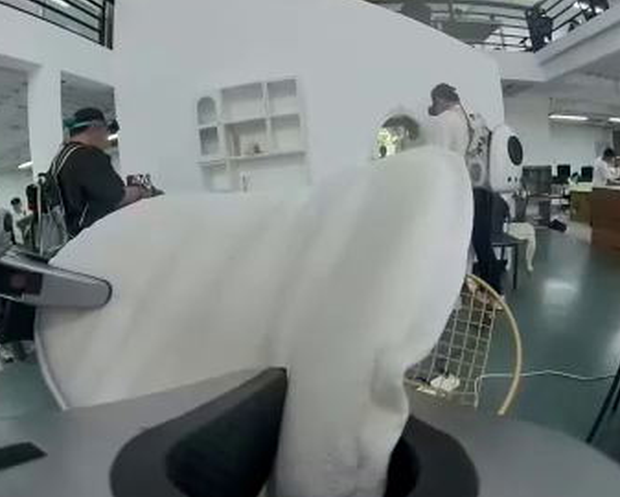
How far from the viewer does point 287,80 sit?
2135 millimetres

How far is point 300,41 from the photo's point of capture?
2153mm

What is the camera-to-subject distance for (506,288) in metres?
2.099

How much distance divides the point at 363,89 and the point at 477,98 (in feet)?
3.489

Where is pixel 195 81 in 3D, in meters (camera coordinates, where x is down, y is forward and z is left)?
(-1.597, 2.302, 1.089)

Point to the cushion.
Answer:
(260, 282)

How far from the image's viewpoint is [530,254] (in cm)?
222.2

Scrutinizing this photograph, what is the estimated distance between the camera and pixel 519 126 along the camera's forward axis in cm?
408.8

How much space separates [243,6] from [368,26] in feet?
3.959

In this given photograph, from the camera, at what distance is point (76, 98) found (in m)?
2.310

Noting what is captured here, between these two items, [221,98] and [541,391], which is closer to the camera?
[541,391]

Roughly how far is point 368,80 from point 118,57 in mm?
2715

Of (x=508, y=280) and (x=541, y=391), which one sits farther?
(x=508, y=280)

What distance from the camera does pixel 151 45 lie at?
2.250m

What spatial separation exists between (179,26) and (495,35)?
14.875 ft

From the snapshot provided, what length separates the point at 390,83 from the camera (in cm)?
219.8

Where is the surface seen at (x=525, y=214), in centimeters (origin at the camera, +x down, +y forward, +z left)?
(-57.9, 428.1, -385.1)

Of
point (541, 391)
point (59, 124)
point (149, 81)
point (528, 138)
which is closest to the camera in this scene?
point (541, 391)
